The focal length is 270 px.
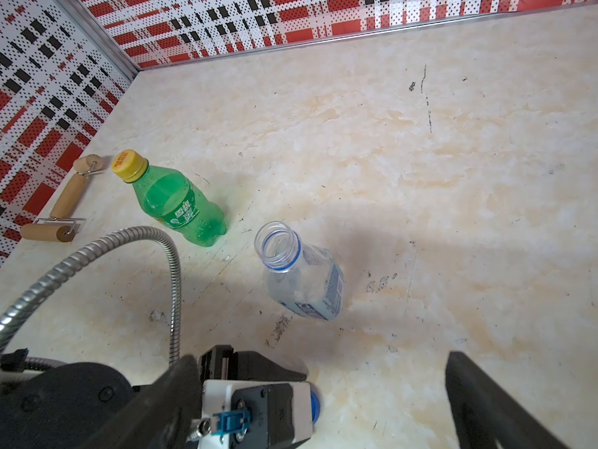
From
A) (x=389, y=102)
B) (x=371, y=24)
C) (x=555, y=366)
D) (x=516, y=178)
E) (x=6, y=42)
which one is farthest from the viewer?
(x=6, y=42)

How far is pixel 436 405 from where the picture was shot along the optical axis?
0.249m

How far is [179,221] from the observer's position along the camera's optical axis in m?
0.359

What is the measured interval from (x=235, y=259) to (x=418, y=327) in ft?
0.828

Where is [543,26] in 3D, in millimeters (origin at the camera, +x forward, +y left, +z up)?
(405, -401, 302)

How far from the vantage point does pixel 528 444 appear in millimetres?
57

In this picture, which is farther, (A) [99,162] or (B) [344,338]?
(A) [99,162]

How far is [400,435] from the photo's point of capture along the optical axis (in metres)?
0.249

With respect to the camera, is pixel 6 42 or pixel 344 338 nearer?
pixel 344 338

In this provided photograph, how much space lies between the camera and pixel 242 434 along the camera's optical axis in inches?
6.17

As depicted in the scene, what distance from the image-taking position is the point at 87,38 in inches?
29.19

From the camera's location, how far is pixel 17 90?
63.8cm

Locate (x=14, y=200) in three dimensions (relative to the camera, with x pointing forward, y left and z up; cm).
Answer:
(64.9, 61.3, 4.9)

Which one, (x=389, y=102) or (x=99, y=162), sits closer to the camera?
(x=389, y=102)

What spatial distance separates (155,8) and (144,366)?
724 millimetres

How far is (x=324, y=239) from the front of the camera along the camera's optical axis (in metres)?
0.366

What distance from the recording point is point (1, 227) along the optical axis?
63.5 cm

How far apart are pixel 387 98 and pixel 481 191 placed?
0.213 metres

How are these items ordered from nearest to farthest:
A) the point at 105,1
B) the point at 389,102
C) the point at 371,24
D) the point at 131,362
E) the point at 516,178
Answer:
the point at 516,178 → the point at 131,362 → the point at 389,102 → the point at 371,24 → the point at 105,1

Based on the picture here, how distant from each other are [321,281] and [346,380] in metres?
0.123

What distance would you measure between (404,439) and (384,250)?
17.5cm

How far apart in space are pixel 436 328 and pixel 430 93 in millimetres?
338

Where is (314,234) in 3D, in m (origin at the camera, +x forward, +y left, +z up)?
(0.374, -0.024, -0.013)
